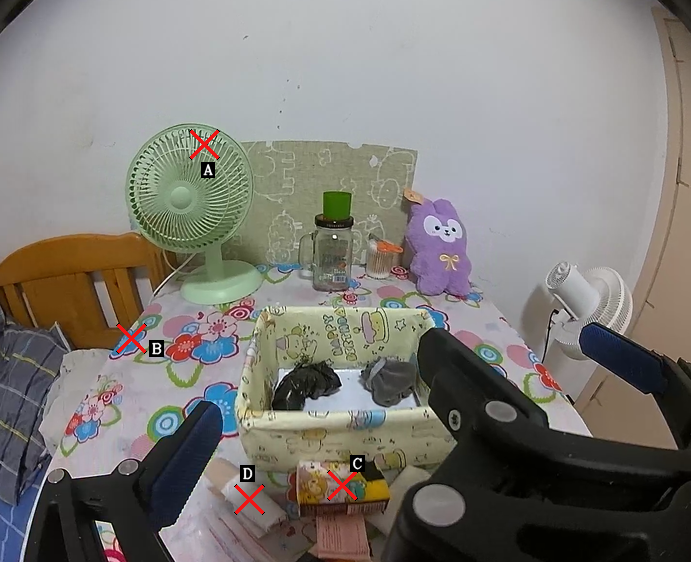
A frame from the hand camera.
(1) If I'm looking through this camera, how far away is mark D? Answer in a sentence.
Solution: Along the camera's viewing axis, mark D is 20.2 centimetres out.
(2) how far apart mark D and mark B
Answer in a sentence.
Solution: The direct distance between mark D and mark B works out to 36.2 centimetres.
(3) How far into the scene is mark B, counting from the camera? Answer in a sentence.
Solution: In this image, the depth of mark B is roughly 40.8 centimetres.
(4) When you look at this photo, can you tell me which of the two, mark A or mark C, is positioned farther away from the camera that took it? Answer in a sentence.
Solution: Between mark C and mark A, the one that lies farther from the camera is mark A.
